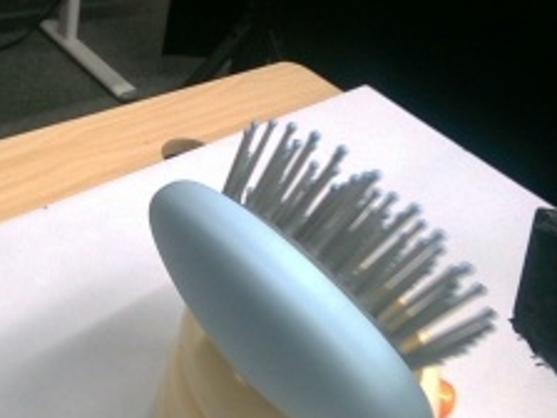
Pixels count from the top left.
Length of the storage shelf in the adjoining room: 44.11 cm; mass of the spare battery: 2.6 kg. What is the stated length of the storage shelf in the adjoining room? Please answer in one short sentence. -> The stated length of the storage shelf is 44.11 cm.
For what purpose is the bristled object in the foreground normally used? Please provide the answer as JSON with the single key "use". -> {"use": "brushing and detangling hair"}
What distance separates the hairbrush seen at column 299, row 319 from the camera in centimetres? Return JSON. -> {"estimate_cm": 8}
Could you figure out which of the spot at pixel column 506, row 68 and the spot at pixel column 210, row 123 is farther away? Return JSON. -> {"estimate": "spot at pixel column 506, row 68"}
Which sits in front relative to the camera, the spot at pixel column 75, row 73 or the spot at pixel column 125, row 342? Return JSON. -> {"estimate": "spot at pixel column 125, row 342"}
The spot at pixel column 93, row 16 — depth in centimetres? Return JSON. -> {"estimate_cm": 190}
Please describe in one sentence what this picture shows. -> The picture shows a light blue hairbrush with grey bristles in front of a white surface on a wooden table, with a cream-coloured object beneath the brush and a dark background.
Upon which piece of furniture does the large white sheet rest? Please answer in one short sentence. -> The white sheet rests on a wooden table.
